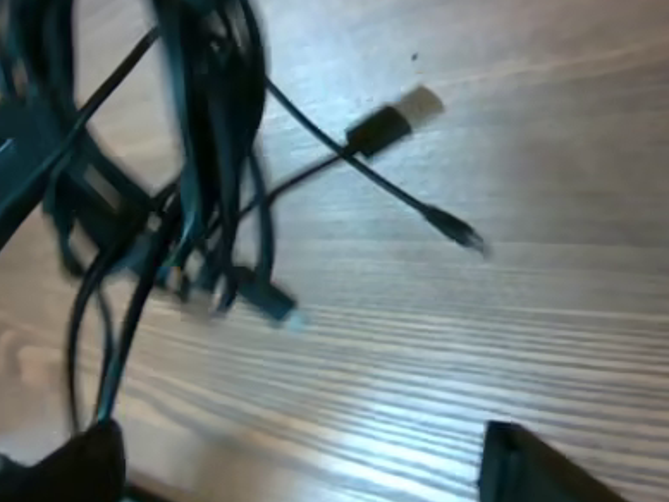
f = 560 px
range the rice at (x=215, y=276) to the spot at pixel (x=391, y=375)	Not in this picture.
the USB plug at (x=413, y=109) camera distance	331 millimetres.
